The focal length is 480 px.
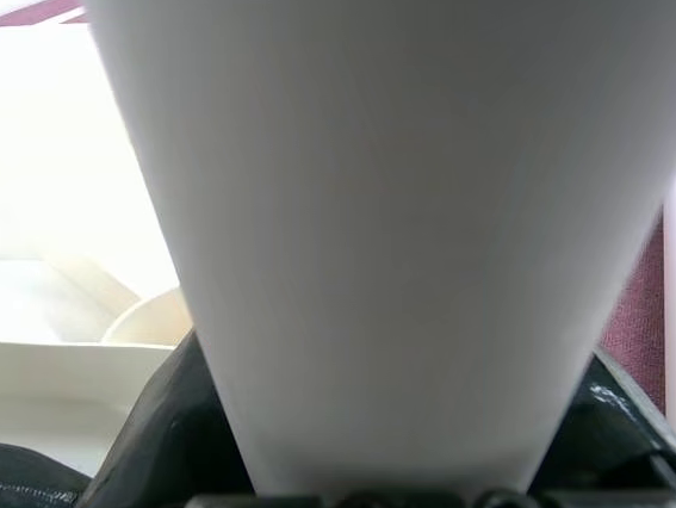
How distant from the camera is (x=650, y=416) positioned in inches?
2.68

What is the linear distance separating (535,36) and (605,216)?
22mm

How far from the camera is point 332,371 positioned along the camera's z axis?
6.0 cm

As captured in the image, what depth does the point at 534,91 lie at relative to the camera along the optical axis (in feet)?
0.14

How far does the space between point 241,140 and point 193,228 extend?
0.046ft

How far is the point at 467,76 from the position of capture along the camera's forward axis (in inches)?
1.63

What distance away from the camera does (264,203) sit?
0.164 feet

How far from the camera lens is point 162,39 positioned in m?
0.04

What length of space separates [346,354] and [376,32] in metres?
0.04

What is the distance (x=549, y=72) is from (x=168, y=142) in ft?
0.12

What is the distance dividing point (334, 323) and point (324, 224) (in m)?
0.01

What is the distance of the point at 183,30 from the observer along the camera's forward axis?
0.04 metres

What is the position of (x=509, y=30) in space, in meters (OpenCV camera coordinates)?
(0.014, -0.019, 0.040)

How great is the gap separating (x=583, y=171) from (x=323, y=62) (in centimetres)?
2.8

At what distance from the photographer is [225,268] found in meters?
0.06

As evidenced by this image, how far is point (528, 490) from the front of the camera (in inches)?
2.73

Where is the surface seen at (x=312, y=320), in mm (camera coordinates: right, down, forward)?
(-3, 8, 57)

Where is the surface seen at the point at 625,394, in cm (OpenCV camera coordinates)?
(4.1, 2.0, 7.0)
